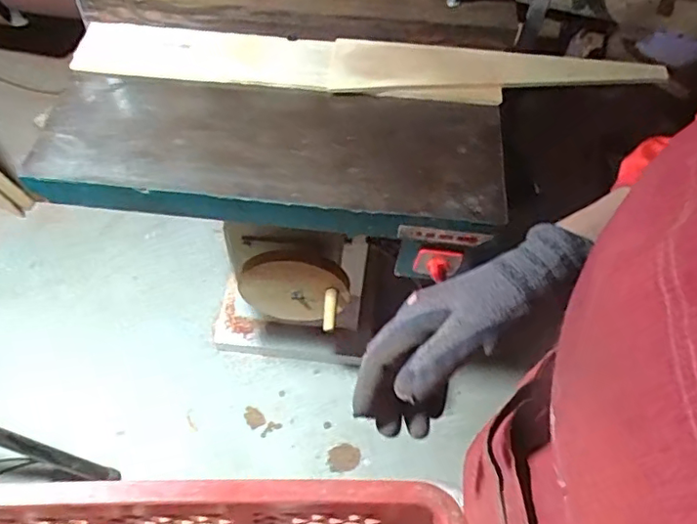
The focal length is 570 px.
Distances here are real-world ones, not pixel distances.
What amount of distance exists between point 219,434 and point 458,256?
82.3 cm

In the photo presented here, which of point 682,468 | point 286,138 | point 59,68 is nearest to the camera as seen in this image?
point 682,468

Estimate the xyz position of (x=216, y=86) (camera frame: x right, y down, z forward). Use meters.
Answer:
(-0.193, -0.255, 0.825)

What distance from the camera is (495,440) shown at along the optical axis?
1.468 feet

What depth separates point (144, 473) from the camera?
1274 millimetres

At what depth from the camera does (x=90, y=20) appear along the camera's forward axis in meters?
0.877

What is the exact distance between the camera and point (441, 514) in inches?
15.01

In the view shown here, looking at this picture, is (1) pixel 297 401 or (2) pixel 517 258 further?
(1) pixel 297 401

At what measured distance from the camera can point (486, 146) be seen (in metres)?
0.783

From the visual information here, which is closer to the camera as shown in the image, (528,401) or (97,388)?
(528,401)

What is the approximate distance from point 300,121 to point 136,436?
900 millimetres

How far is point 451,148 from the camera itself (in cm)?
77.7

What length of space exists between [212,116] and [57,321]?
3.186 ft

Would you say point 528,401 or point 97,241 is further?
point 97,241

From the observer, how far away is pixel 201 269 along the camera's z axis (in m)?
1.553

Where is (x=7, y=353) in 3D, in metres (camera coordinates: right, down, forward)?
(-0.868, 0.232, 1.416)

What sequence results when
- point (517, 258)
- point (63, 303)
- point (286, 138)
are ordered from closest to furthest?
point (517, 258) → point (286, 138) → point (63, 303)

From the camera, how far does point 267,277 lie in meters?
0.985

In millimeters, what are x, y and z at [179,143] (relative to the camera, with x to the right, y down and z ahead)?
(-228, -159, 759)

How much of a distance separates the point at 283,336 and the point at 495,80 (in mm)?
828

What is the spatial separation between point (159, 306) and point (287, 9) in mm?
929

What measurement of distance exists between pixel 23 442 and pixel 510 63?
108.0cm

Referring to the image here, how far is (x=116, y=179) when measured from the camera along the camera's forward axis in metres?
0.729
